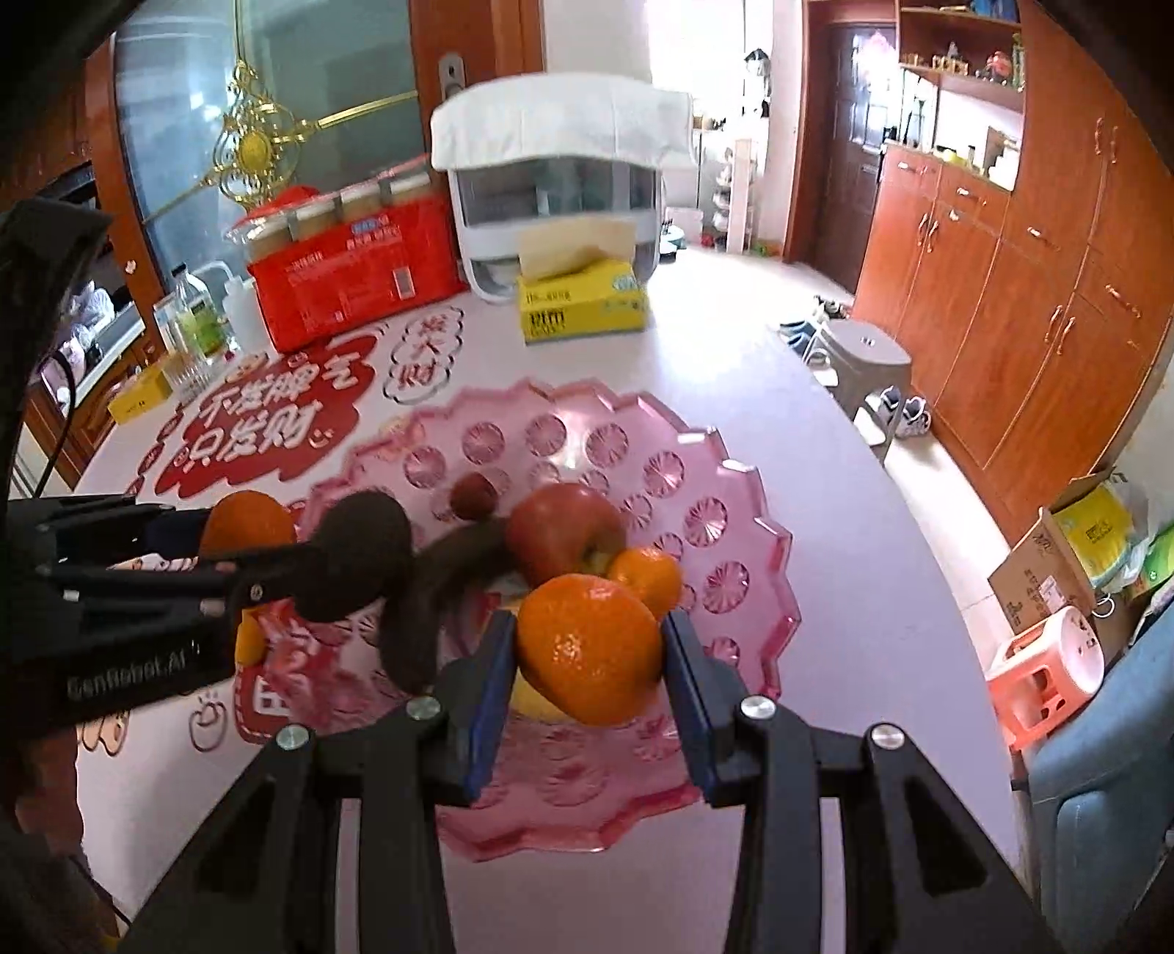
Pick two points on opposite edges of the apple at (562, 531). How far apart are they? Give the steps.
Real size ≈ 6.5 cm
Edges: (505, 542), (622, 520)
Apparent size = √((622 - 505)² + (542 - 520)²) = 119 px
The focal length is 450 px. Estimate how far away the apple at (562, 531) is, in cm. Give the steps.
Distance from the camera = focal length × real size / apparent size = 450 × 6.5 / 119 = 24.6 cm
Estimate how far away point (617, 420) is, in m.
0.288
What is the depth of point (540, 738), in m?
0.195
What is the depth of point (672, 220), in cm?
266.4
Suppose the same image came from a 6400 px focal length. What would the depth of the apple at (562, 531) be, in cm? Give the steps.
Distance from the camera = focal length × real size / apparent size = 6400 × 6.5 / 119 = 349.6 cm
